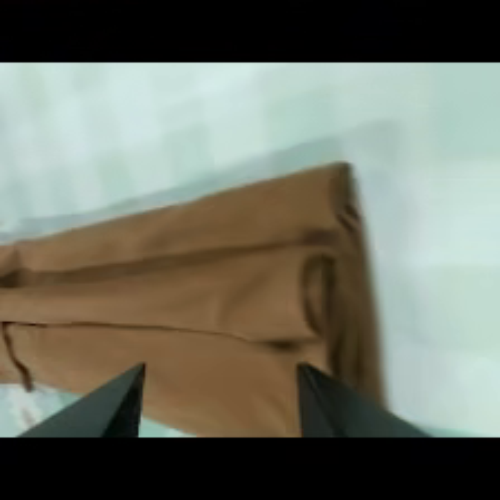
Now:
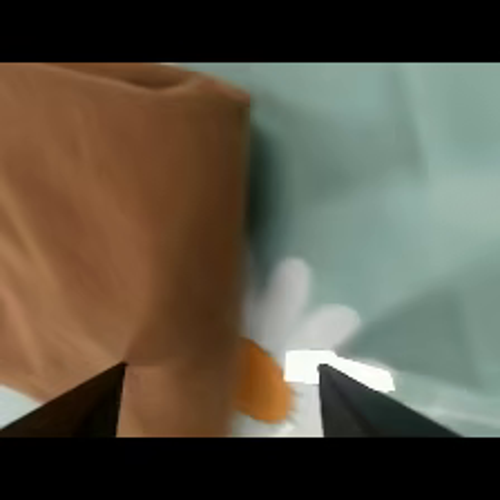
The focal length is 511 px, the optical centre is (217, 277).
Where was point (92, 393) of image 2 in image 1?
on the gripper
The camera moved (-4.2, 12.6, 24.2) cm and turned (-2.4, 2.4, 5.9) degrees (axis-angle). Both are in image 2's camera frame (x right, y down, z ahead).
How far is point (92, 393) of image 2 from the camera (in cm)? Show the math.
Match in image 1: it moves with the camera, so can't triangulate
Depth ≈ 16.1 cm
